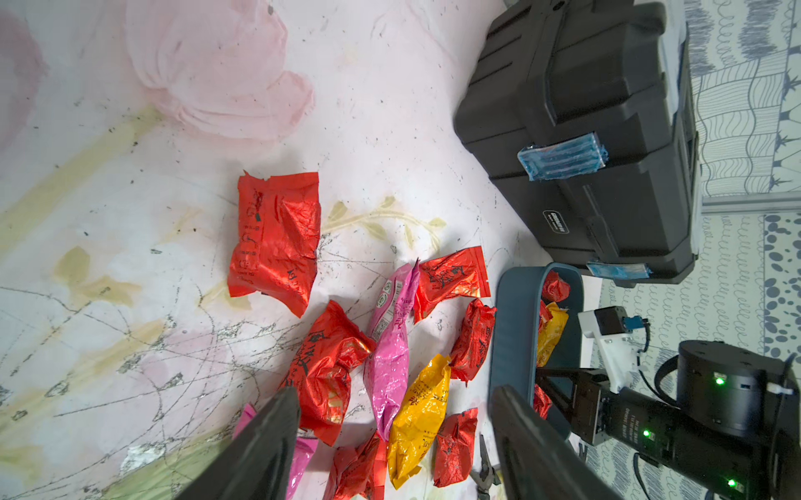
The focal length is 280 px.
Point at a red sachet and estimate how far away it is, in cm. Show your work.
Location: (273, 259)
Edges: (270, 295), (283, 176)
Size in pixels = √((283 - 270)² + (295 - 176)²) = 120 px
Real size ≈ 7.9 cm
Depth = focal length · real size / size in pixels = 280 · 7.9 / 120 = 18.4 cm
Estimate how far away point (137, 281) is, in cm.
16.6
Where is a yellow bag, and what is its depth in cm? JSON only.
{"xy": [421, 415], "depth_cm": 27.3}
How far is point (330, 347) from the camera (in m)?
0.206
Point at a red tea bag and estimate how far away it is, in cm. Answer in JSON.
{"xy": [468, 353], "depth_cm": 31.5}
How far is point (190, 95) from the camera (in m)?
0.180
